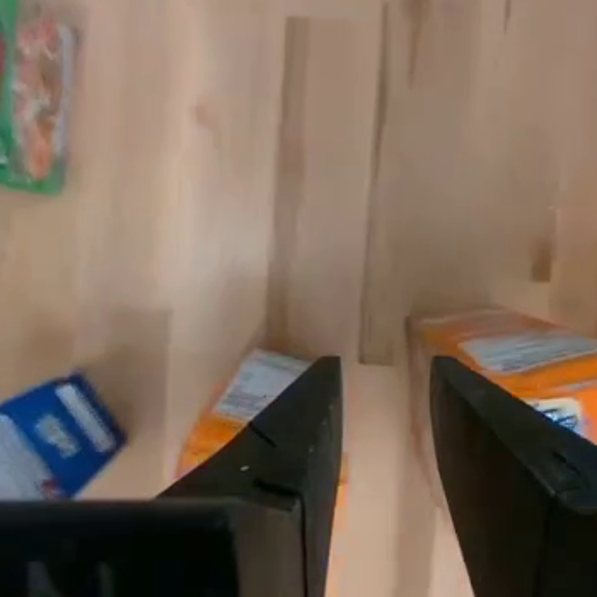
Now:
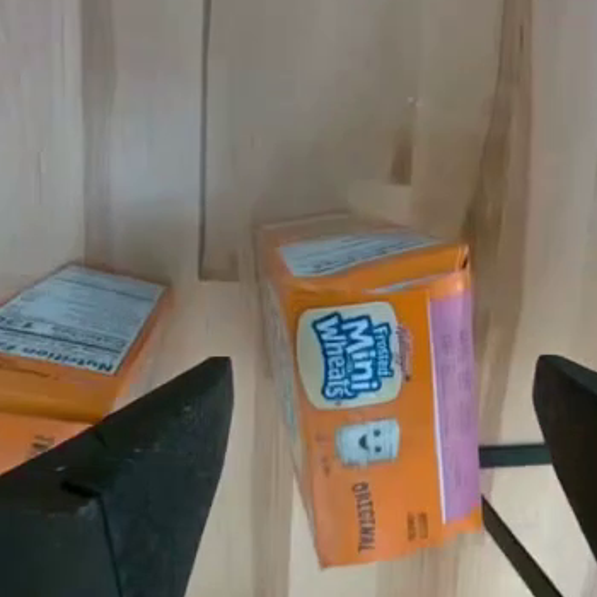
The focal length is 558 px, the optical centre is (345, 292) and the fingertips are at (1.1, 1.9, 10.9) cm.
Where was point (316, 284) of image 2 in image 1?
[508, 380]
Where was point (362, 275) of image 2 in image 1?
[548, 374]
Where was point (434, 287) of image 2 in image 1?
out of view
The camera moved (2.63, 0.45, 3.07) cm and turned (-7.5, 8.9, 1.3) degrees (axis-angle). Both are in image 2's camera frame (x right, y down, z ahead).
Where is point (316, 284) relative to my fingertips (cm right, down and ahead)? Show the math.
Same point in image 1: (508, 380)
Lens distortion: small
Corrected for the turn = (508, 380) rotated by (7.5, -8.9, -1.3) degrees = (417, 302)
Parallax in x = 417 - 316 = 101 px
Pixels from centre = 417 - 345 = 72 px
Depth = (focal length × move right - pixels from centre × move ahead) / parallax = (558 × 2.63 - 72 × 3.07) / 101 = (1467.54 - 221.04) / 101 = 1246.5 / 101 = 12.3 cm
Right of the camera = (x - centre x) × depth / focal length = (316 - 345) × 12.3 / 558 = -0.6 cm
Down from the camera = (y - centre y) × depth / focal length = (284 - 292) × 12.3 / 558 = -0.2 cm
From the fingertips = (right, down, depth) - fingertips = (-0.6, -0.2, 12.3) - (1.1, 1.9, 10.9) = (-1.7, -2.1, 1.4) cm
Would the fingertips close on that exact spot? no
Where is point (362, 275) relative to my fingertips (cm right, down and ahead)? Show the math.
Same point in image 1: (548, 374)
Lens distortion: small
Corrected for the turn = (548, 374) rotated by (7.5, -8.9, -1.3) degrees = (454, 295)
Parallax in x = 454 - 362 = 92 px
Pixels from centre = 454 - 345 = 109 px
Depth = (focal length × move right - pixels from centre × move ahead) / parallax = (558 × 2.63 - 109 × 3.07) / 92 = (1467.54 - 334.63) / 92 = 1132.91 / 92 = 12.3 cm
Right of the camera = (x - centre x) × depth / focal length = (362 - 345) × 12.3 / 558 = 0.4 cm
Down from the camera = (y - centre y) × depth / focal length = (275 - 292) × 12.3 / 558 = -0.4 cm
From the fingertips = (right, down, depth) - fingertips = (0.4, -0.4, 12.3) - (1.1, 1.9, 10.9) = (-0.7, -2.3, 1.4) cm
Would the fingertips close on that exact spot? no
